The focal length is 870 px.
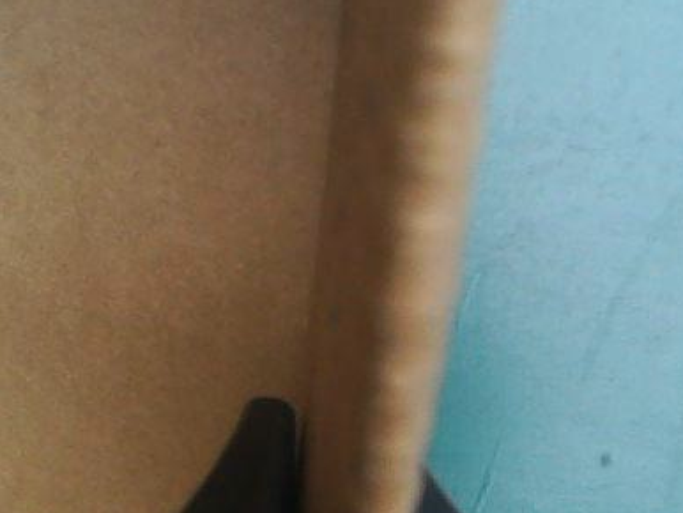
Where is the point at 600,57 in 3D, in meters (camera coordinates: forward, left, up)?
(0.285, -0.083, 0.064)

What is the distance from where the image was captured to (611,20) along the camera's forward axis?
0.938 feet

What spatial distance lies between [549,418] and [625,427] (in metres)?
0.023

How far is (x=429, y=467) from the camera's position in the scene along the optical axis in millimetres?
280

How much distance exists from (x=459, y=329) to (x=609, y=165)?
0.071m

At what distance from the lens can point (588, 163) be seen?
11.11 inches

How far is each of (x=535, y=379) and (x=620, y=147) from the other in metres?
0.078

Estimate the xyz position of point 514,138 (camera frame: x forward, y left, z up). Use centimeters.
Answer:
(28.4, -5.6, 3.8)

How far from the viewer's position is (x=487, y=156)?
0.284m

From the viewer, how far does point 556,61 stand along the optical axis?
28.6 centimetres

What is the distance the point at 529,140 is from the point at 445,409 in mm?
90

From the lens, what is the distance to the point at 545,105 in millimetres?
285

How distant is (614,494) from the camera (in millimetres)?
274

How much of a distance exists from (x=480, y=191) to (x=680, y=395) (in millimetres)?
87

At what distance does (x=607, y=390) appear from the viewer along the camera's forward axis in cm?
27.6

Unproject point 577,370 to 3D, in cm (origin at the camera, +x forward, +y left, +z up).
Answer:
(27.7, -7.3, -3.5)

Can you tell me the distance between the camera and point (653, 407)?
0.275 meters

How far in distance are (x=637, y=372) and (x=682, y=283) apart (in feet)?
0.101
